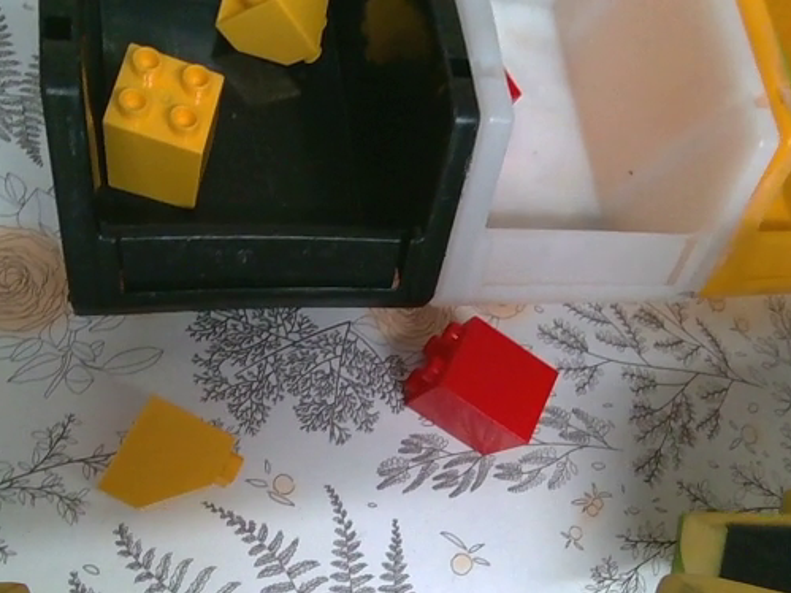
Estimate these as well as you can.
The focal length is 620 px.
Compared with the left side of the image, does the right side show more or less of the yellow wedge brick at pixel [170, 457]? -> less
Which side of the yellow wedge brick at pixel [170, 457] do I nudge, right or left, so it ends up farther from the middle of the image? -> right
